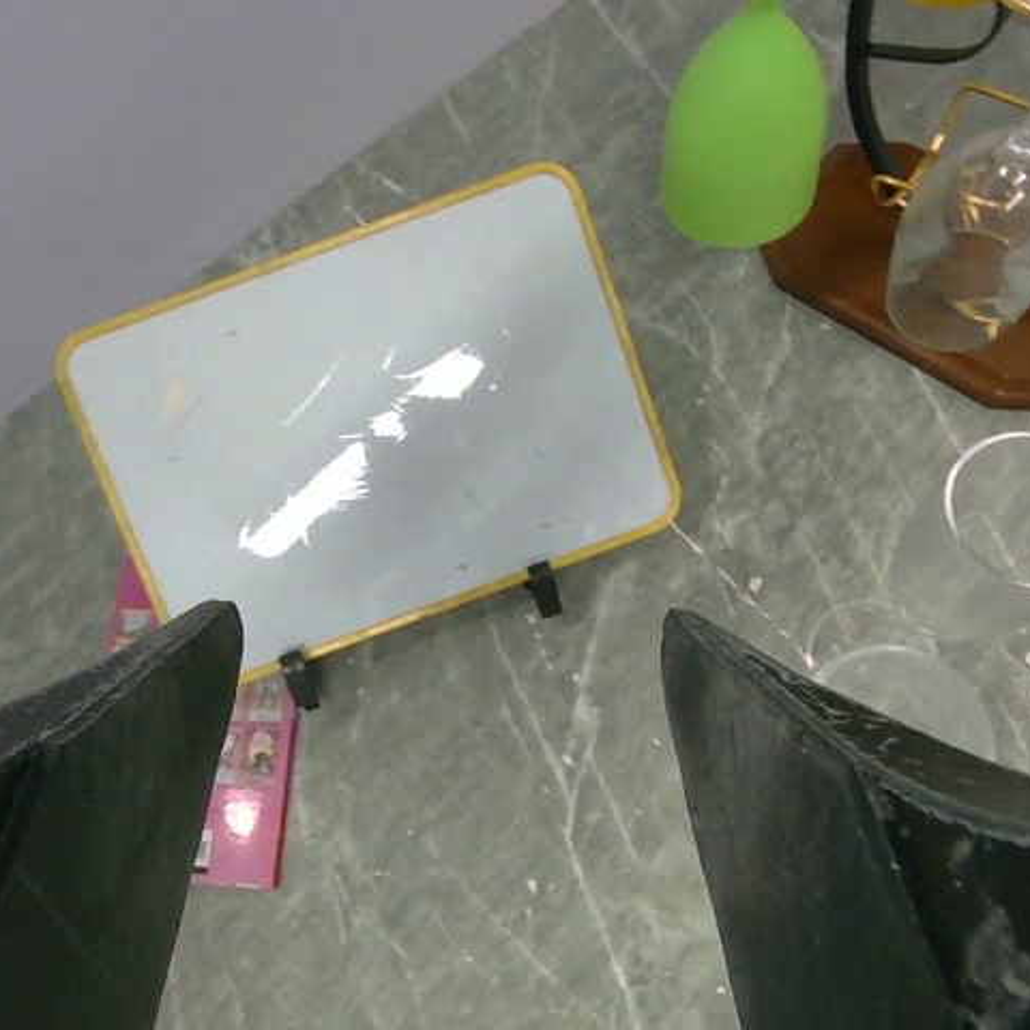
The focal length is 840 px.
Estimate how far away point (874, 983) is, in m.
0.073
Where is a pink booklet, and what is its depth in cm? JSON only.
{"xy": [247, 814], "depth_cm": 47.5}
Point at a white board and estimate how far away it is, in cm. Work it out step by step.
Position in the image: (342, 438)
Endpoints: (122, 523), (625, 336)
Apparent size = √((625 - 122)² + (523 - 336)²) = 537 px
Real size ≈ 29.5 cm
Distance = focal length · real size / apparent size = 840 · 29.5 / 537 = 46.1 cm
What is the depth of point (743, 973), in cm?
10.5
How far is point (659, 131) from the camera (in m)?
0.610
